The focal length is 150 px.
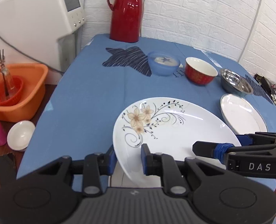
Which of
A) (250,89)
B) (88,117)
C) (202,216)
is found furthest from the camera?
(250,89)

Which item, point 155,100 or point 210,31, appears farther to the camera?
point 210,31

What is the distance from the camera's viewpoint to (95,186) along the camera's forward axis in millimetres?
62

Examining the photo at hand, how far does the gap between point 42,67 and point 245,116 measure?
0.743 metres

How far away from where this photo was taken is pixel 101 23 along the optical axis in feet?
2.050

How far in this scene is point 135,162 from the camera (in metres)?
0.150

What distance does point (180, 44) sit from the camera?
699 millimetres

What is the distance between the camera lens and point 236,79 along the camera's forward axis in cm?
45.1

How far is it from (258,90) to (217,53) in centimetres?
35.2

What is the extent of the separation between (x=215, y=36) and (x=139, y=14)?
457mm

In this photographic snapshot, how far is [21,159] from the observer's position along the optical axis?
1.060ft

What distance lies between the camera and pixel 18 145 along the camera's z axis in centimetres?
34.0

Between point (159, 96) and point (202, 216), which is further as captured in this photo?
point (159, 96)

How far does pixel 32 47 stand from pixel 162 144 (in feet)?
2.009

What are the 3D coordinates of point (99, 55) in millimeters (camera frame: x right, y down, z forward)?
(-132, -193, 464)

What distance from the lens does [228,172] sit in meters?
0.067

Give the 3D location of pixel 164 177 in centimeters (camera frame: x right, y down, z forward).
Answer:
(1.4, 3.4, 7.1)

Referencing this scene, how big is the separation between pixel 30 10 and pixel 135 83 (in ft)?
1.626

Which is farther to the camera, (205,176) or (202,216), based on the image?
(205,176)

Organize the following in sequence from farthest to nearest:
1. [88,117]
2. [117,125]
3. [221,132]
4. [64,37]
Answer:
[64,37] > [88,117] > [221,132] > [117,125]

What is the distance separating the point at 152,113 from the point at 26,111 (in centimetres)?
43.0

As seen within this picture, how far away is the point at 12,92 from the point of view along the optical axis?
16.95 inches

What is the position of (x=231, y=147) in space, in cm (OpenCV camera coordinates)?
(9.8, 3.7, 12.8)
